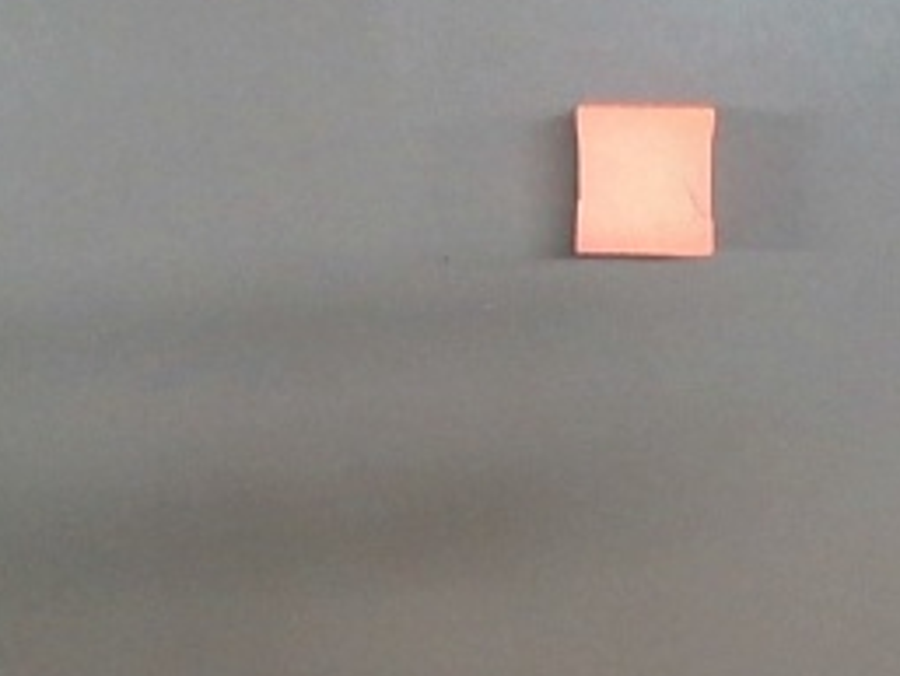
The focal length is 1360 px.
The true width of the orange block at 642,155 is 2.2 inches.
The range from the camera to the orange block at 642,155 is 22.9 inches.
